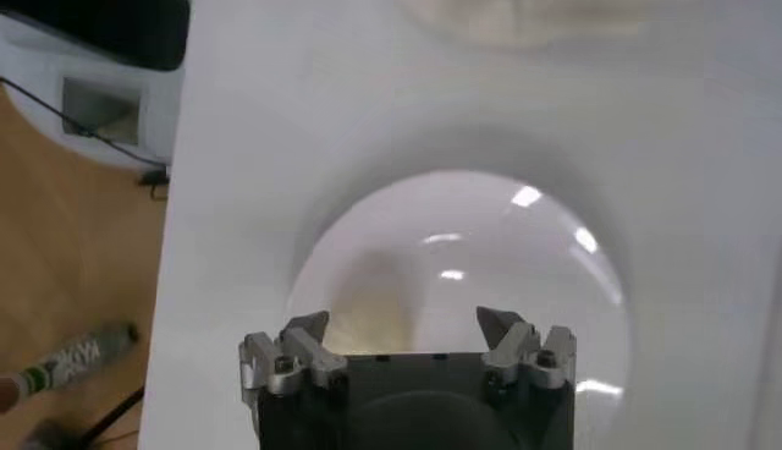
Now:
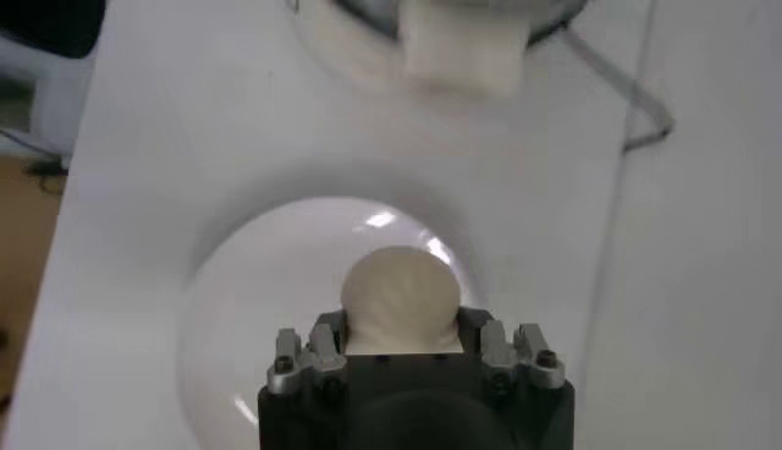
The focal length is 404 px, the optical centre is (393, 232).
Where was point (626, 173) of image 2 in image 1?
out of view
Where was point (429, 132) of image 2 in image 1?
[548, 91]
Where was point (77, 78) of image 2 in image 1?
[172, 89]
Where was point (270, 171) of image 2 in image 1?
[369, 155]
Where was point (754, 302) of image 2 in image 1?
out of view
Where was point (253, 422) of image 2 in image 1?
hidden
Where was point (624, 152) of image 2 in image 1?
out of view
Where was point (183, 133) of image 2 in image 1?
[276, 122]
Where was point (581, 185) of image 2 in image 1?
[751, 137]
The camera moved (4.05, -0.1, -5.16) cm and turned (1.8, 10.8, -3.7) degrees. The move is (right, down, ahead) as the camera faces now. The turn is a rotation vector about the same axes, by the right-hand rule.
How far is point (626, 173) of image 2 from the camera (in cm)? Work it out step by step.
Same point in image 1: out of view, so can't triangulate
Depth ~ 51.5 cm
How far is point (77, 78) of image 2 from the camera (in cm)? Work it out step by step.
Same point in image 1: (172, 89)
Lens distortion: small
Without the rotation = (172, 89) rotated by (-1.8, -10.8, 3.7) degrees = (75, 67)
Shift in y = 67 - 78 = -11 px
Pixels from centre = 67 - 232 = -165 px
Depth = (focal length * move down - pixels from centre * move ahead) / shift = (404 * (-0.1) - (-165) * (-5.16)) / (-11) = (-40.4 - 851.4) / (-11) = -891.8 / (-11) = 81.1 cm
